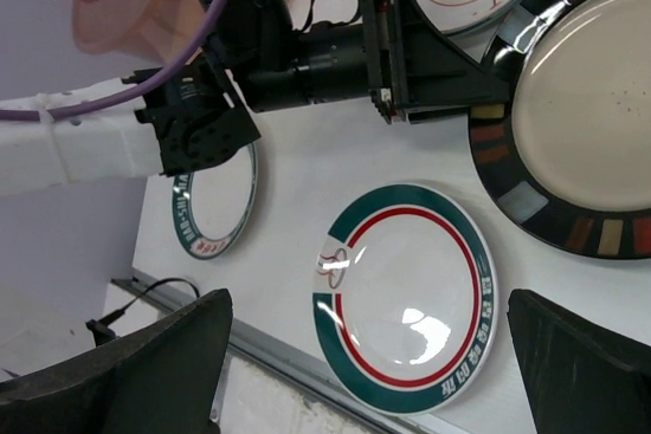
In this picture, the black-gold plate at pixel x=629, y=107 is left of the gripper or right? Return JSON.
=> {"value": "right"}
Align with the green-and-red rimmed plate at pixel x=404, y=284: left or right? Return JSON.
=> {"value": "right"}
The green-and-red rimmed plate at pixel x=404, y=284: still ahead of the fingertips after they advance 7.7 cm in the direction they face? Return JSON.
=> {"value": true}
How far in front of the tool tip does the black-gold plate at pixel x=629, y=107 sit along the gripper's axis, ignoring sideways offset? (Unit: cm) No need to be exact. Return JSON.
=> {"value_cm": 19}
